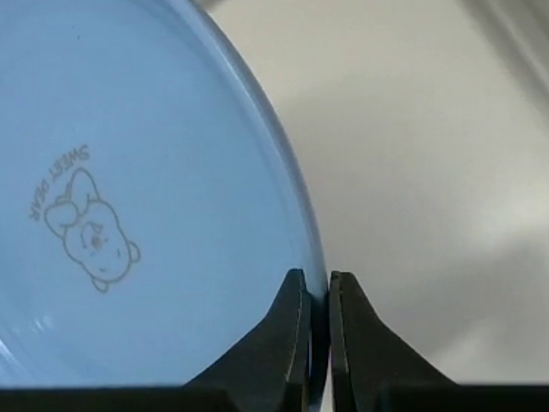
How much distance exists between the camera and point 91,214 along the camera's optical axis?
0.195 meters

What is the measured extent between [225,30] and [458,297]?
10.91 inches

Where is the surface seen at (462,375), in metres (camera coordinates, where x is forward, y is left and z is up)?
(0.369, -0.123, -0.111)

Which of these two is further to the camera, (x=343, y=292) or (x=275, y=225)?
(x=275, y=225)

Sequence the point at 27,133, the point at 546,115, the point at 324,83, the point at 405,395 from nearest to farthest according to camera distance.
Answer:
1. the point at 405,395
2. the point at 27,133
3. the point at 546,115
4. the point at 324,83

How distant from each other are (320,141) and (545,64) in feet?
0.542

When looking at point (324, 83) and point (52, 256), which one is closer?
point (52, 256)

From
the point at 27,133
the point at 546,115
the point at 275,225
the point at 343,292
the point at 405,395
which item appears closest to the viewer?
the point at 405,395

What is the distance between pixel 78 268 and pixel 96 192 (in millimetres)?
31

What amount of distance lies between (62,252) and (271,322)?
0.125 m

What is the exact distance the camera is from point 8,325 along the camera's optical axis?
22.9cm

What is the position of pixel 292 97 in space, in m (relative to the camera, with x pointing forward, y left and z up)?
(0.441, -0.014, 0.082)

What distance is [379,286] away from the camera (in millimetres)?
398

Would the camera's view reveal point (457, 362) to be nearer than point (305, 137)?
Yes

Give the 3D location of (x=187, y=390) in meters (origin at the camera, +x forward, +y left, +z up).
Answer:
(0.035, 0.005, -0.011)

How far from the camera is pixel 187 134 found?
0.164m

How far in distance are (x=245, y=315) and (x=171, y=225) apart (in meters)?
0.035

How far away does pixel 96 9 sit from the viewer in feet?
0.551

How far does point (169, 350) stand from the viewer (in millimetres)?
189

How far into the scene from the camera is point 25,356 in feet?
0.744

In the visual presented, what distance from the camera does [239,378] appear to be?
81 mm

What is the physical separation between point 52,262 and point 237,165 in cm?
9.3

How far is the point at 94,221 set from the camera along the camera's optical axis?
195 mm
